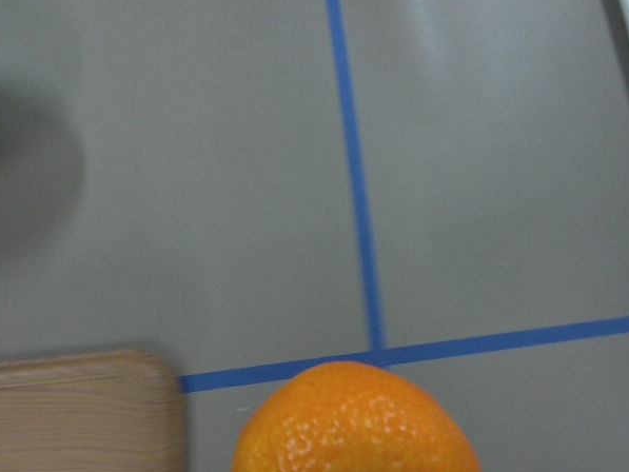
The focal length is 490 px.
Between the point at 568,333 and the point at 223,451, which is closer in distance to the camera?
the point at 223,451

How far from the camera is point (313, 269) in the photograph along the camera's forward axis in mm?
312

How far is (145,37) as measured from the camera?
349 mm

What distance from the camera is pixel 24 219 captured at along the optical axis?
1.035 ft

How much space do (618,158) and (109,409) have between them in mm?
367

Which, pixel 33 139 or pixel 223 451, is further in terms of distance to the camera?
pixel 33 139

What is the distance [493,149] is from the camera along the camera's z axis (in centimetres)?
33.7

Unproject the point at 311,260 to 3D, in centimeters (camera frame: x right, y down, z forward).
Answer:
(-0.2, 1.6, 31.3)

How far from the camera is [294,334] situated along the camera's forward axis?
30.1 cm

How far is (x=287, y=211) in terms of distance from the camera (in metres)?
0.321

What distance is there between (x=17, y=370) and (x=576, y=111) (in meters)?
0.401

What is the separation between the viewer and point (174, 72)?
0.343 m

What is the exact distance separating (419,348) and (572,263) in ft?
0.380

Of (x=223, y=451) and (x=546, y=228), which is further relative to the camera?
(x=546, y=228)

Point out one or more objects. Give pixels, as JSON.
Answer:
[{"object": "orange", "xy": [356, 427]}]

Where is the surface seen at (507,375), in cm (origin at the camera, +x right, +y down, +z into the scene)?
(11.8, 8.5, 29.9)

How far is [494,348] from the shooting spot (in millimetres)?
303

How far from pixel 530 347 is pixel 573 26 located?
240 millimetres
